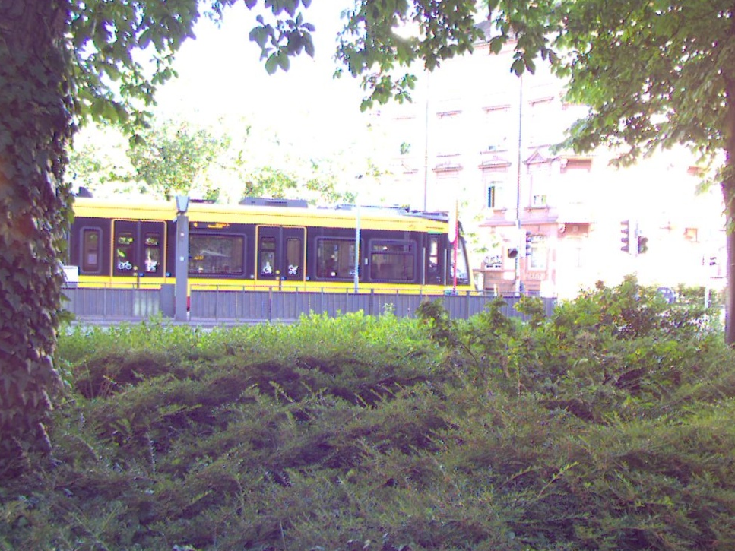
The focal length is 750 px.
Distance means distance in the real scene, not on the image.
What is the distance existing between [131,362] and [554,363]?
3242mm

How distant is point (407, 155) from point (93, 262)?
33919 mm

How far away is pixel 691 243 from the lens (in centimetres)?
4800

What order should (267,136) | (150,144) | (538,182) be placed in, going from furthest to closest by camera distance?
(538,182) → (267,136) → (150,144)

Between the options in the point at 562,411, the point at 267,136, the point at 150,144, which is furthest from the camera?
the point at 267,136

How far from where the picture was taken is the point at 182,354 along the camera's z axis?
19.7 feet

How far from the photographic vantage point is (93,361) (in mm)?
5832

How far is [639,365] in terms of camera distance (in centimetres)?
685

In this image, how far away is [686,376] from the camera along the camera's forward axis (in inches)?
246

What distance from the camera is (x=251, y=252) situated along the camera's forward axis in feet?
71.5

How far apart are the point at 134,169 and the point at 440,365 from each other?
1429 inches

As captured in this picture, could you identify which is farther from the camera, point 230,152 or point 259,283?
point 230,152

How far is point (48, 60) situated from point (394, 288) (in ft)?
57.9

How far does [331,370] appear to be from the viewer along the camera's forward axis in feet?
18.2

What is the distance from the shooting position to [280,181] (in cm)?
3960

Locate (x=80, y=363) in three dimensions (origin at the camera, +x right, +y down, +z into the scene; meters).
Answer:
(-2.25, 0.66, 5.68)

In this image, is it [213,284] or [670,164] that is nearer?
[213,284]

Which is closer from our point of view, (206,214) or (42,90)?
(42,90)

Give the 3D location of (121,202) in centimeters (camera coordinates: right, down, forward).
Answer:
(-703, -199, 2080)

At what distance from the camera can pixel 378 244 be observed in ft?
84.0

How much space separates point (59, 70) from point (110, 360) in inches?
94.4

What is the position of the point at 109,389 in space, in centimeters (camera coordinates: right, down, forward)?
(-171, 72, 480)

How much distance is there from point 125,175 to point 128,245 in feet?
56.5
